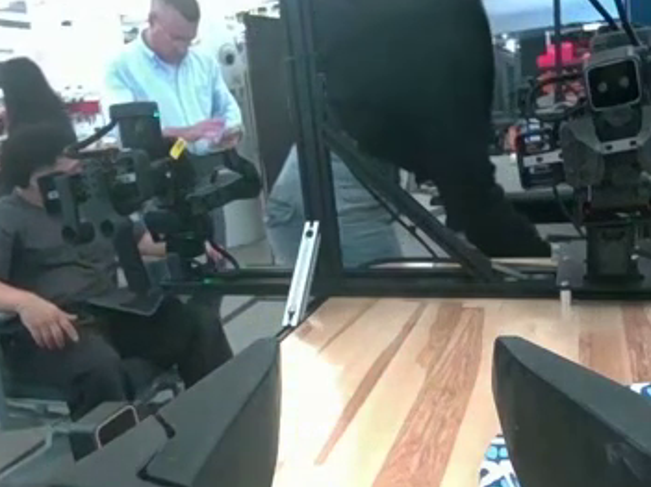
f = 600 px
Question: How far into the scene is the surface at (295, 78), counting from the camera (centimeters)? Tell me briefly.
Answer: Somewhere near 76.7 cm.

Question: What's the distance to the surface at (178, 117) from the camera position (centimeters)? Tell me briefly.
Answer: 215.5 cm from the camera.

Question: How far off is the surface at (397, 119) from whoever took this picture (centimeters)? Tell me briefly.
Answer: Looks like 82.8 cm.

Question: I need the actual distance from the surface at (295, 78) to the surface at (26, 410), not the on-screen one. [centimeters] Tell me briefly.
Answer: Roughly 104.9 cm.

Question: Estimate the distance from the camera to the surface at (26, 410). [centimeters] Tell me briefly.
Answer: Estimated at 135.7 cm.

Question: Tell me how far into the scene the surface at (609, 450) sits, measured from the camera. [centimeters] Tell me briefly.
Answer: 6.9 cm.

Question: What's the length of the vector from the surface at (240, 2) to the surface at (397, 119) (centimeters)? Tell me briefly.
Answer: Approximately 416.9 cm.

